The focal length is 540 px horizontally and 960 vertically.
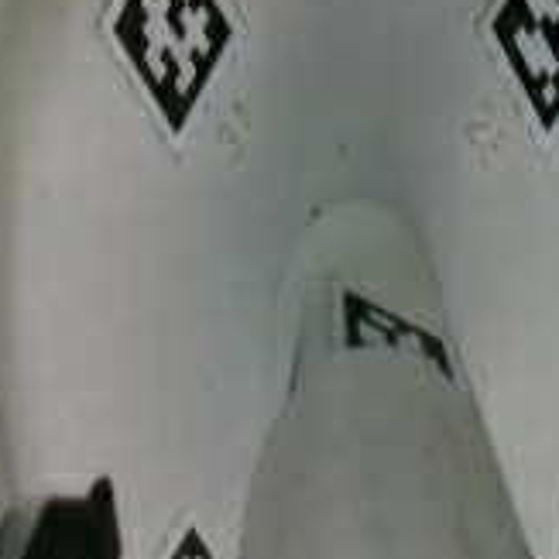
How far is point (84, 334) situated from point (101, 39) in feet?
0.14

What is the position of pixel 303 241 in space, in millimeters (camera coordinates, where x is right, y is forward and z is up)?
(6, 132, 5)

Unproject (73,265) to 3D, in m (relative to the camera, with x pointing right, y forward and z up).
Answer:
(-0.051, 0.139, 0.002)

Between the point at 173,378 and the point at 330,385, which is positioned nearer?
the point at 330,385

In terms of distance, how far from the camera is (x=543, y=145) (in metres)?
0.12

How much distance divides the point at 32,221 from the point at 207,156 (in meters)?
0.04

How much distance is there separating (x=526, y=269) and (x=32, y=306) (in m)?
0.12

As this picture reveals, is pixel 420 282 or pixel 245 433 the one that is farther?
pixel 245 433

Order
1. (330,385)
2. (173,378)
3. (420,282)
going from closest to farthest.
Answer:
(330,385), (420,282), (173,378)

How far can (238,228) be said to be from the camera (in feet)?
0.44

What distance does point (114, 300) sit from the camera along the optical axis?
139 mm

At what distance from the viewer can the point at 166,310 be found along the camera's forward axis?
139 mm

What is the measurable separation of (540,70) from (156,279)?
9.6cm

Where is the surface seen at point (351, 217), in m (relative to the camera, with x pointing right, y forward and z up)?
(0.017, 0.128, 0.008)

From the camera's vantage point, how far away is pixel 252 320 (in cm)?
13.8

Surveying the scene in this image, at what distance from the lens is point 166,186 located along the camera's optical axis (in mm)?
134

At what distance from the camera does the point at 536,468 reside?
138 mm

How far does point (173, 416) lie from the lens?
0.470ft

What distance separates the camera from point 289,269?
134mm

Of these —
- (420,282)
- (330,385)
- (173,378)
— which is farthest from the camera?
(173,378)

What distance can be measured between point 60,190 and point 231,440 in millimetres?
55

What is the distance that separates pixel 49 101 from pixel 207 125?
3.8cm
